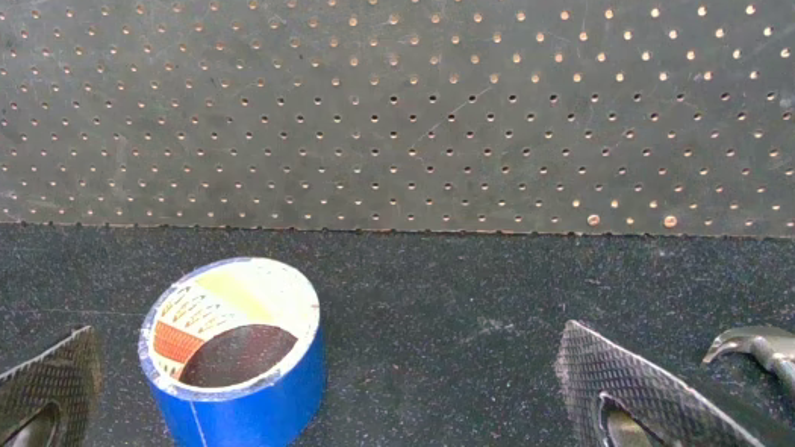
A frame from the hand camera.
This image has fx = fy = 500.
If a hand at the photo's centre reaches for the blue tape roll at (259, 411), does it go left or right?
Left
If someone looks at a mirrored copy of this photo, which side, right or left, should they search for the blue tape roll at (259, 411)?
Right
